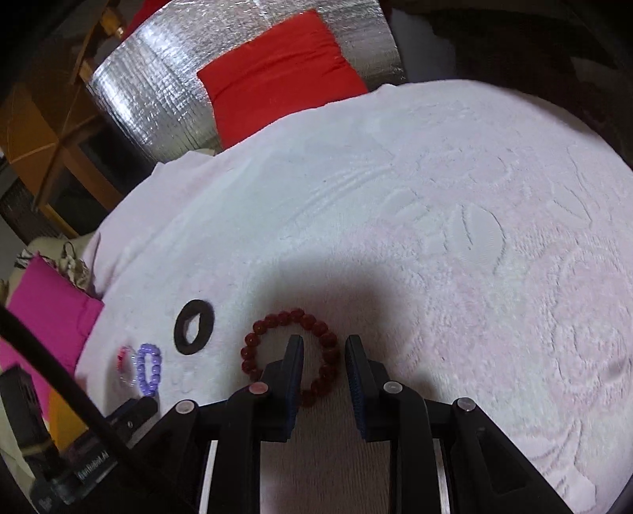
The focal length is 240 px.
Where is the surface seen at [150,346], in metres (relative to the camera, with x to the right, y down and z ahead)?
(-0.179, 0.071, 0.204)

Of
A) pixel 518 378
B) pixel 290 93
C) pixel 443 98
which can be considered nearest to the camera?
pixel 518 378

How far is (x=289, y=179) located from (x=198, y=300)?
0.164 metres

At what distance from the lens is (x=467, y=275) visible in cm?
12.3

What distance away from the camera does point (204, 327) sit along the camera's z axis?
176 mm

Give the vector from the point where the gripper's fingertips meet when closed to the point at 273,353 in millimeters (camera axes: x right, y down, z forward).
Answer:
(-31, 10, 17)

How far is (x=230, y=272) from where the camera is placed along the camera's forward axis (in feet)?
0.666

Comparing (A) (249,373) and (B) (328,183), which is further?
(B) (328,183)

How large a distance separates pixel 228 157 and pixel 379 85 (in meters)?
0.583

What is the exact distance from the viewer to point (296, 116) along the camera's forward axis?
38.5 cm

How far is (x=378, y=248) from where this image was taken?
158mm

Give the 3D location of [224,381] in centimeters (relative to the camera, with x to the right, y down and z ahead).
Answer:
(-6.7, 7.1, 15.0)

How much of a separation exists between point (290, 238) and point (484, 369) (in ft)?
0.542

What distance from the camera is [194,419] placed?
0.200ft

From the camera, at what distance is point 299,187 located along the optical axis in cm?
23.7

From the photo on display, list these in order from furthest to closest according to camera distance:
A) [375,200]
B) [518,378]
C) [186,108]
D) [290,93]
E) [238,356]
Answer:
[186,108], [290,93], [375,200], [238,356], [518,378]

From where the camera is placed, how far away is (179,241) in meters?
0.302

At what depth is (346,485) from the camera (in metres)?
0.088

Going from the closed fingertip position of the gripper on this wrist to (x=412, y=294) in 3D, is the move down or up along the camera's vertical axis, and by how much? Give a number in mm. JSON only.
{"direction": "up", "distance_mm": 28}

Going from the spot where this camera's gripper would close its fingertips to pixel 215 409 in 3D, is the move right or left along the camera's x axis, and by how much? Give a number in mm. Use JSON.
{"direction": "left", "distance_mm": 39}

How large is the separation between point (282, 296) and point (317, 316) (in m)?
0.033

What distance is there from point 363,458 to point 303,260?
0.135m

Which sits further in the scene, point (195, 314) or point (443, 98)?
point (443, 98)

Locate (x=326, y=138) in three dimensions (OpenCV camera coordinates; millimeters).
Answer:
(8, -190, 290)

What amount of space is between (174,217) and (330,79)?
47.6 centimetres

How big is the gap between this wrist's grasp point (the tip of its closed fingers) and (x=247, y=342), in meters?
0.056

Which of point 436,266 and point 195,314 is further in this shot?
point 195,314
